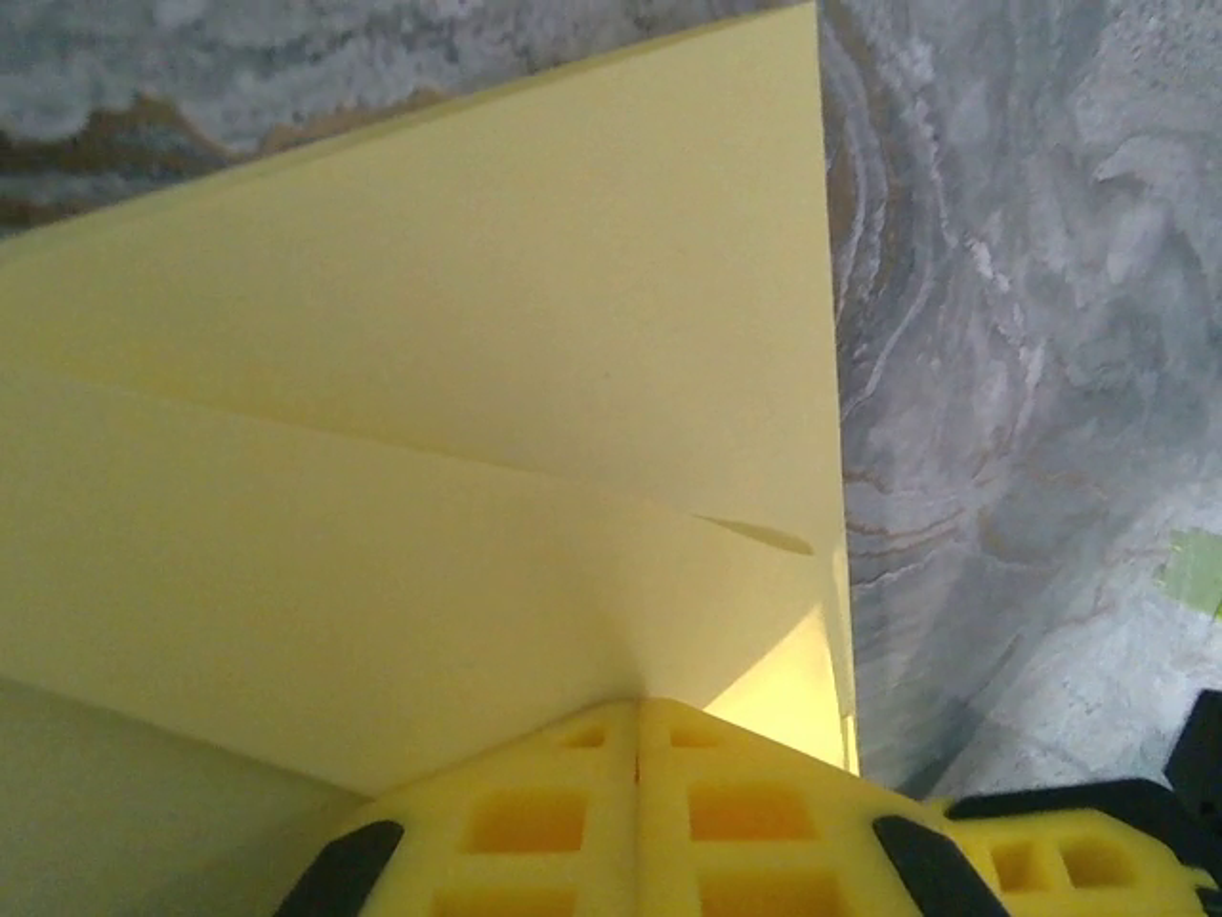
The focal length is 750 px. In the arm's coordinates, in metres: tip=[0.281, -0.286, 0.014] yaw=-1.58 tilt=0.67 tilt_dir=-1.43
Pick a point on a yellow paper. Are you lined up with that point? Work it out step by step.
Yellow paper: pixel (480, 383)
Where the gripper would land, going straight down: (630, 741)
Gap right in the picture ≈ -0.018 m
Gap up in the picture ≈ 0.049 m
Picture right, in the arm's axes = (cos(yaw), sin(yaw)) = (cos(-1.58), sin(-1.58)) = (-0.009, -1.000)
Picture up, in the arm's axes = (-sin(yaw), cos(yaw)) = (1.000, -0.009)
Move = gap right · picture right + gap up · picture up = -0.018 · (-0.009, -1.000) + 0.049 · (1.000, -0.009) = (0.049, 0.018) m
Target = tip + move = (0.281, -0.286) + (0.049, 0.018) = (0.330, -0.268) m
Distance to move = √(0.049² + 0.018²) = 0.052 m
Lined up (within 0.02 m)? 0.052 ≥ 0.02, so no
